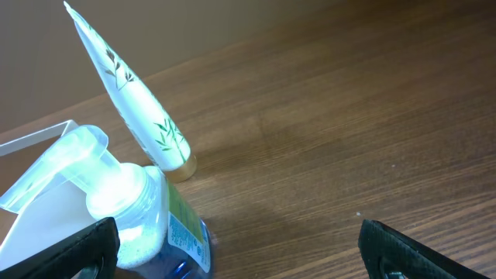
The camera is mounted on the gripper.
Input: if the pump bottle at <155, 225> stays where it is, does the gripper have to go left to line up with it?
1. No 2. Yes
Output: 2
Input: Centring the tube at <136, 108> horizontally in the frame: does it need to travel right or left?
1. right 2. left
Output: 1
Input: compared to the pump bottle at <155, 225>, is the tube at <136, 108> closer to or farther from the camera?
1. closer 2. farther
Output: 2
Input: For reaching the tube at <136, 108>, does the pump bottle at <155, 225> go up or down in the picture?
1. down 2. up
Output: 2
